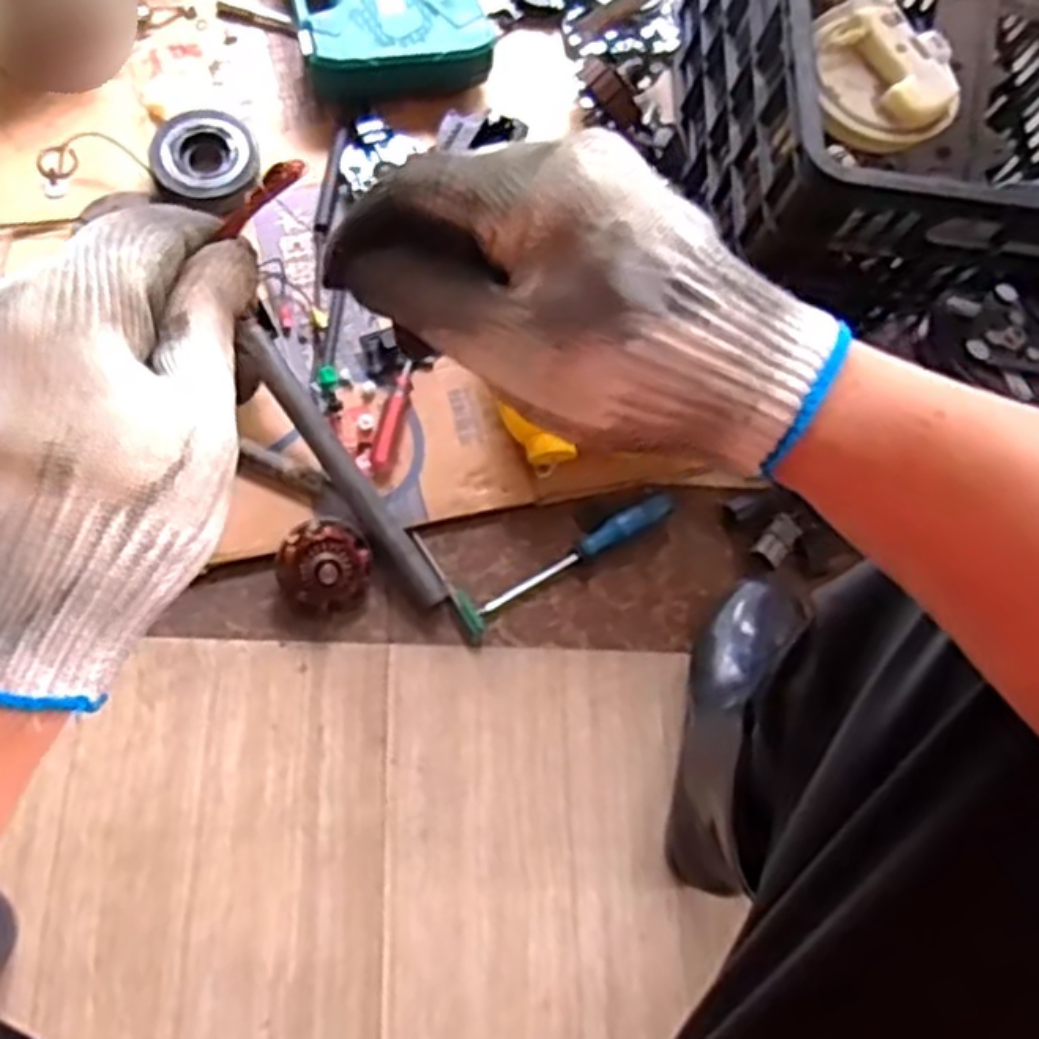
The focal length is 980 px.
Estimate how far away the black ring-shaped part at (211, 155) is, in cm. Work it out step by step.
Edge pixels: (148, 161), (260, 161)
Real span ≈ 10.8 cm
Span in the image = 260 − 148 = 112 px
Distance = focal length × real span / span in the image = 980 × 10.8 / 112 = 94.5 cm
